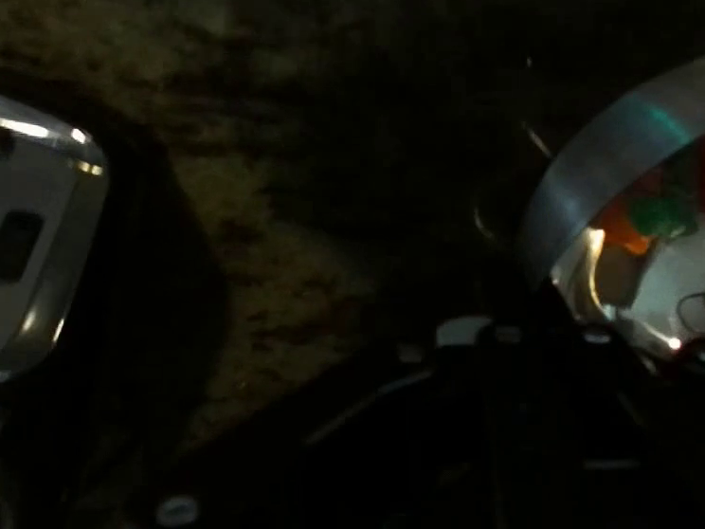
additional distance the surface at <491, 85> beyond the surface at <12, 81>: 6.1 cm
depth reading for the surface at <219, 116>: 34.6 cm
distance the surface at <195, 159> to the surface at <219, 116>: 2.8 cm
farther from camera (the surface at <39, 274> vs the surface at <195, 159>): the surface at <195, 159>
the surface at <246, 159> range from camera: 36.5 cm
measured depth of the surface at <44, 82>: 31.9 cm
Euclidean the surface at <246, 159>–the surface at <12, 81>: 11.3 cm
